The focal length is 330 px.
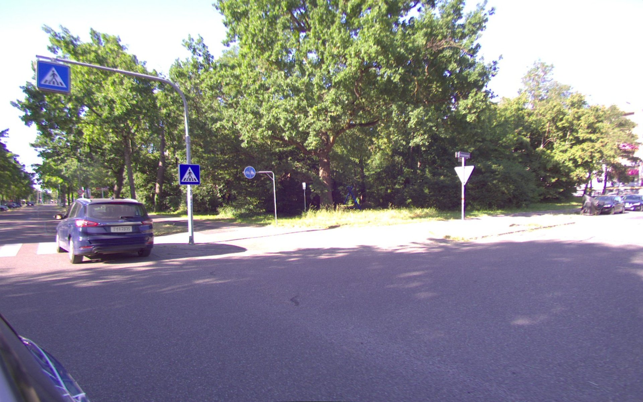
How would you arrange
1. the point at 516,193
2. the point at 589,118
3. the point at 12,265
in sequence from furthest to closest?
the point at 589,118
the point at 516,193
the point at 12,265

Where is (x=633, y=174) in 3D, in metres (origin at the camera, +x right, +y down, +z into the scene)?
(67.73, -5.29, 71.32)

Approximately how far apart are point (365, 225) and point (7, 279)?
13.3 m

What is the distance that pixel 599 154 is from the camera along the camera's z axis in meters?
33.3

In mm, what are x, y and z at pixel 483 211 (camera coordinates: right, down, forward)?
(13676, 897, 27299)

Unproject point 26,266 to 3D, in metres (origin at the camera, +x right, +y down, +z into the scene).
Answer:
(-7.06, 1.57, 8.14)

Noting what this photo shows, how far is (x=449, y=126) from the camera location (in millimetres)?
21131

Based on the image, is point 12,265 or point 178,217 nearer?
point 12,265

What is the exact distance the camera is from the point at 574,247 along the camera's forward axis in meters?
10.1

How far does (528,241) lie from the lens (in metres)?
11.8

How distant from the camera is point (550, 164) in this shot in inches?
1376

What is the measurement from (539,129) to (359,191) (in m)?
27.4

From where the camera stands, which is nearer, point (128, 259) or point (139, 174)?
point (128, 259)

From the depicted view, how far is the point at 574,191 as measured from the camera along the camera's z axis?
41.5 meters

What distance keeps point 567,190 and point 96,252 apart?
46.6 metres

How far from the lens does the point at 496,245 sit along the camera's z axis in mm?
10947

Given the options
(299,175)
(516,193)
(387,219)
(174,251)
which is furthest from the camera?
(516,193)

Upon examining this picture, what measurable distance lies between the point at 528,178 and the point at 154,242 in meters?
30.1

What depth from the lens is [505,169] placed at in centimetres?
2821

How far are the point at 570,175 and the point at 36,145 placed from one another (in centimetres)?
5650

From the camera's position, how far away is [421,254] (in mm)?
9277

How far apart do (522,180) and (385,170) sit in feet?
49.0

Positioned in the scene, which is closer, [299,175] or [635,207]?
[299,175]
